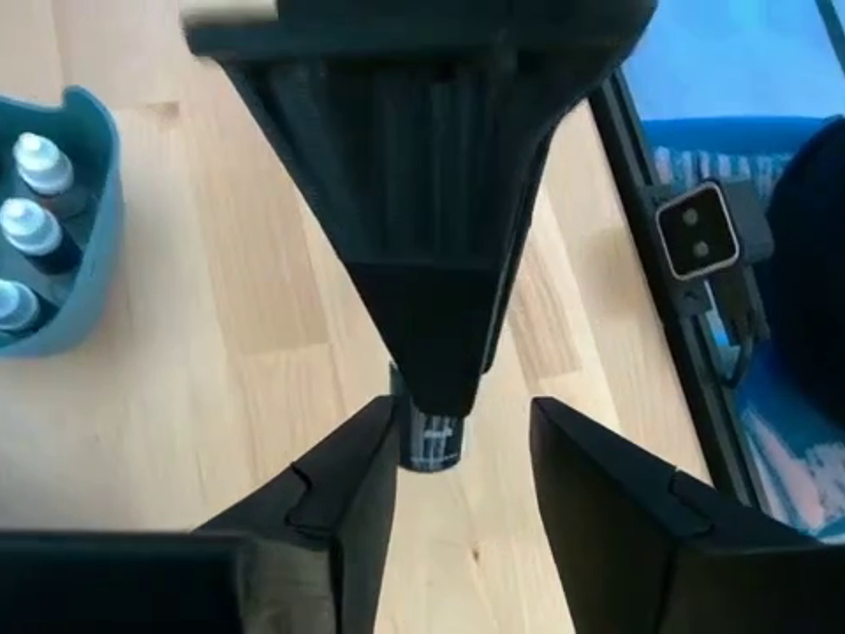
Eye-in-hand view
the small white-capped bottle at (14, 310) sideways correction: Left 15 centimeters
forward distance from fingertips along the gripper's pointing direction to the small white-capped bottle at (14, 310): 9 centimeters
